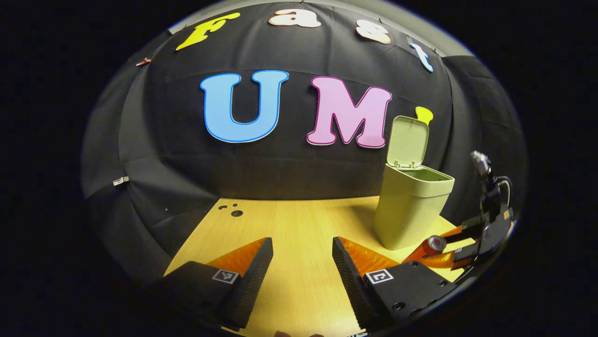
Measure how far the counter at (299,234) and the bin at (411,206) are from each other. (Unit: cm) 35.9 centimeters
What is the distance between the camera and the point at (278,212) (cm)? 58.8 centimeters
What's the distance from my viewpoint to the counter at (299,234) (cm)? 46.1 centimeters
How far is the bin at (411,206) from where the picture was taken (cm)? 29.2 centimeters
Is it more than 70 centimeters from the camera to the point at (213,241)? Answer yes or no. No
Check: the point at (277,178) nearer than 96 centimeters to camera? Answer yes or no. Yes
